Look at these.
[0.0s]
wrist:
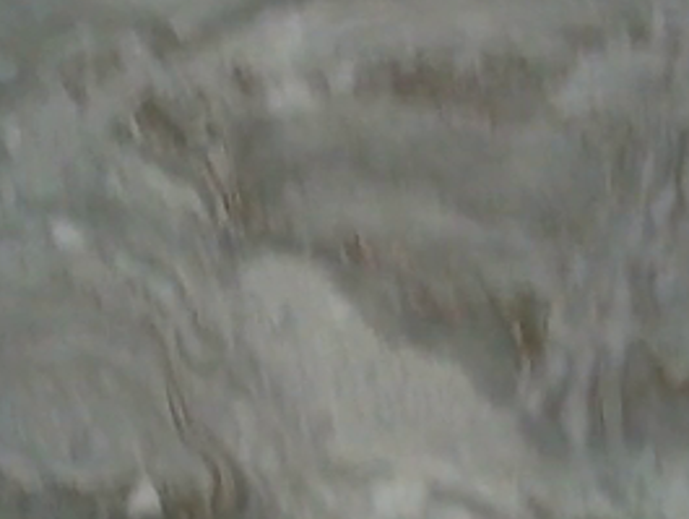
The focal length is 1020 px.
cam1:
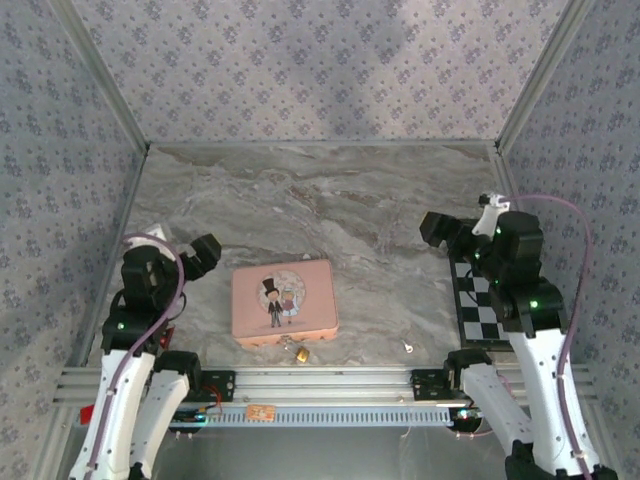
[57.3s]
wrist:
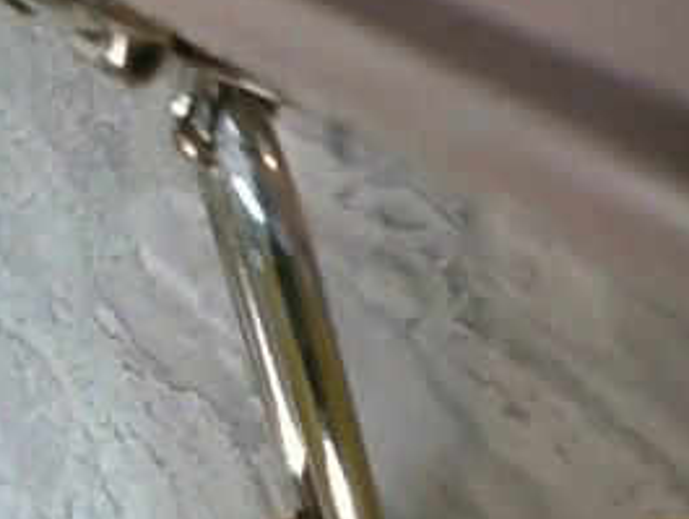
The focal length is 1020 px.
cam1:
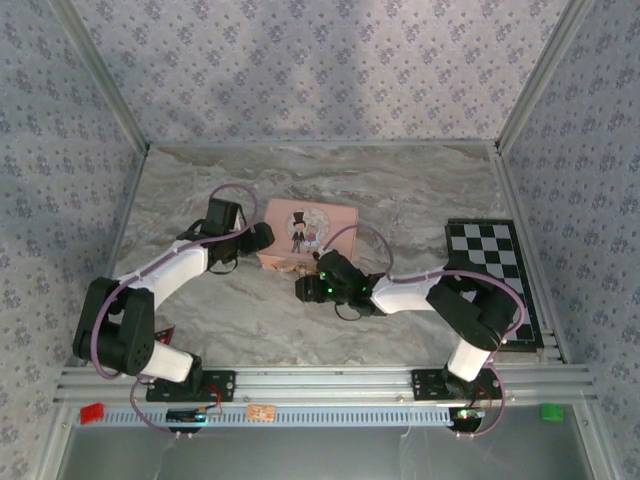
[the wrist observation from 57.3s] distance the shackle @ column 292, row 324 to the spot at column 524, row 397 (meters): 0.037
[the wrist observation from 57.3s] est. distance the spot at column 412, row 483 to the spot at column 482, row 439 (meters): 0.011
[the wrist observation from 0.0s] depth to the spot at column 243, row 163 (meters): 0.548
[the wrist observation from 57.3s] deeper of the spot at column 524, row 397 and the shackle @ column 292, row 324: spot at column 524, row 397
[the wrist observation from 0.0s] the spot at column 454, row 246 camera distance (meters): 0.459
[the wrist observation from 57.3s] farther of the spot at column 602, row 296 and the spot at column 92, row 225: spot at column 92, row 225
